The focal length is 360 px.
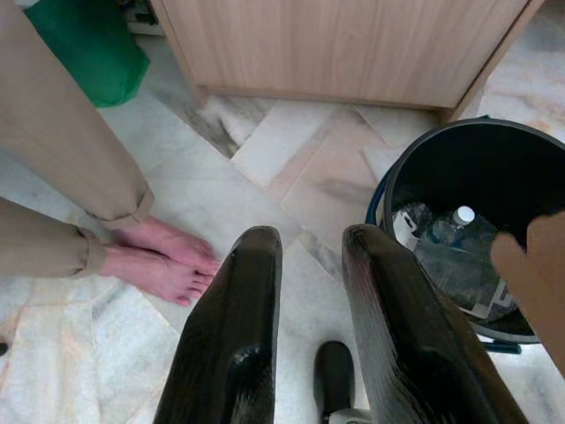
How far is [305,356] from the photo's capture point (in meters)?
0.665

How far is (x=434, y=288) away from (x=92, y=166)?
49.8 cm

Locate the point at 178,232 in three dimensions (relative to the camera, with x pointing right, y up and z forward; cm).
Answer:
(-20.6, -4.4, 69.6)

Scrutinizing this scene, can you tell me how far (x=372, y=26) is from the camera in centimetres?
57.5

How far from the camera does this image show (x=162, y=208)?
30.40 inches

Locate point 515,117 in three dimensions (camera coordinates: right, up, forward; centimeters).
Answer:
(53.4, 21.3, 82.8)

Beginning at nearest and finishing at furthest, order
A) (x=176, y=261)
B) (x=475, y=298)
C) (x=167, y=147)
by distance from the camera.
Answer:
(x=475, y=298) < (x=176, y=261) < (x=167, y=147)

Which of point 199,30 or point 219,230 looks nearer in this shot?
point 199,30

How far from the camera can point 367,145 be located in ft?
2.672

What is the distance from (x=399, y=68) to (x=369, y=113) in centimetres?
19.0

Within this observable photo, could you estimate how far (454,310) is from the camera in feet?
0.213

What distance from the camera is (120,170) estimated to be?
52.1 cm

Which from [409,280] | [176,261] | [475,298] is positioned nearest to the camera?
[409,280]

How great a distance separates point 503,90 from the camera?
2.797ft

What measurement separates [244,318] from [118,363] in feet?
2.395

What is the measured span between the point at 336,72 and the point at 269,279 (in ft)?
2.242

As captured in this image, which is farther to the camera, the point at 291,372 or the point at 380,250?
the point at 291,372

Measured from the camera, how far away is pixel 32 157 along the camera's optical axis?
0.404 meters

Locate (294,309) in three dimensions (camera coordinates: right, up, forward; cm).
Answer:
(1.8, -19.2, 69.4)

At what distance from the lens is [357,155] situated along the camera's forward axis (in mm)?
806

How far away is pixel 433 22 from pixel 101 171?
1.771ft

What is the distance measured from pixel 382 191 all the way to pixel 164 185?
0.490m

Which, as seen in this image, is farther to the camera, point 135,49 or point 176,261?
point 135,49
